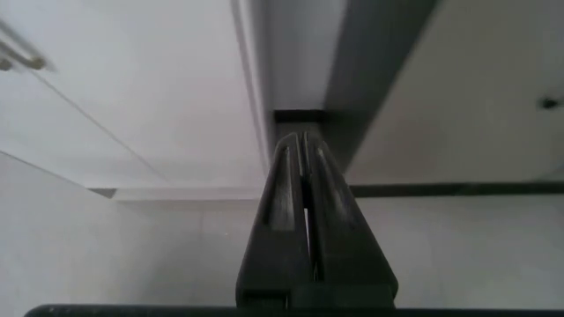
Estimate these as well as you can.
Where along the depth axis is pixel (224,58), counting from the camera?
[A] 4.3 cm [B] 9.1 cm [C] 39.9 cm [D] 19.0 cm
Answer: C
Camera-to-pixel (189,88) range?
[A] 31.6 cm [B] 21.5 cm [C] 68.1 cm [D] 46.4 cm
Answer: D
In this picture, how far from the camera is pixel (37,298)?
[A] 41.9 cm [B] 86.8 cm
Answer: B
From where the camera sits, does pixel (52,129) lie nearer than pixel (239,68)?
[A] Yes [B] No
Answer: B
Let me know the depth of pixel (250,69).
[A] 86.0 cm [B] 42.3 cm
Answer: B
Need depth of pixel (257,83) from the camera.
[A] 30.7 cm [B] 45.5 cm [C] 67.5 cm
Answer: B
